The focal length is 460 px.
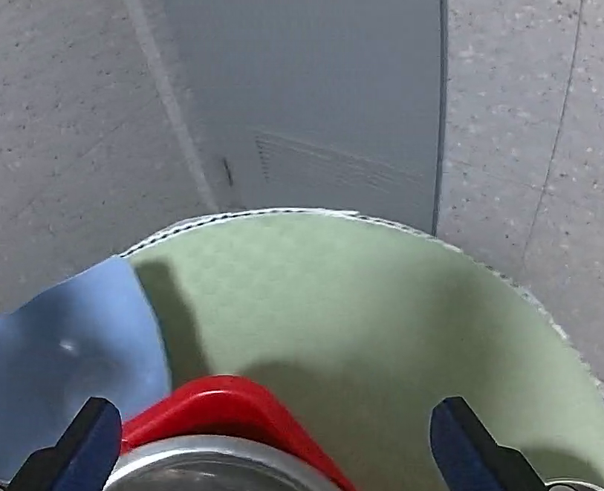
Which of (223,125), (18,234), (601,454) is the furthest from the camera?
(223,125)

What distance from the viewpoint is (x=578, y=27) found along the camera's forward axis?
57.5 cm

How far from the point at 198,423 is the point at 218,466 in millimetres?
37

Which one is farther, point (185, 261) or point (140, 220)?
point (140, 220)

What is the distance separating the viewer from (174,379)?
326mm

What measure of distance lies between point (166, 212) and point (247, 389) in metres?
1.411

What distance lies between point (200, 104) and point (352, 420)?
127.7 cm

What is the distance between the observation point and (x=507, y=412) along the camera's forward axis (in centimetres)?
27.5

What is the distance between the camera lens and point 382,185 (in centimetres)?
117.9

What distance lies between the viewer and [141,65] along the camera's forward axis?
1.248 m

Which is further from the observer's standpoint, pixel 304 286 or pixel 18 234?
pixel 18 234

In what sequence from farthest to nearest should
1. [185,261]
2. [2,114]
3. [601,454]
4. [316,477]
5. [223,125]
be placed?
[223,125]
[2,114]
[185,261]
[601,454]
[316,477]

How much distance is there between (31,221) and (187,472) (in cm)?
115.4

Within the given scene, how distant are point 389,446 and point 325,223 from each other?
0.653 feet

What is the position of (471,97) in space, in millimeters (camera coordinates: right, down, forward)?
(322, -284, 801)

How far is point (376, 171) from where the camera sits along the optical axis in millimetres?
1160

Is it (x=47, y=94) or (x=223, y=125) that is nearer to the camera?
(x=47, y=94)

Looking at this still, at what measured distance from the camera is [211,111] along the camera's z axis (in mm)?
1370

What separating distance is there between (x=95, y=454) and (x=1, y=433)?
30.0 cm

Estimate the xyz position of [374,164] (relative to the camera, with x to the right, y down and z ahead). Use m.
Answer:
(0.185, -0.207, 1.147)

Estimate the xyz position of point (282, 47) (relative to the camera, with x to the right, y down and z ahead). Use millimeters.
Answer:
(-42, -485, 1052)

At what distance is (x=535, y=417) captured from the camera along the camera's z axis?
0.268 m

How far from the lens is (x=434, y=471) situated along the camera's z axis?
0.259m
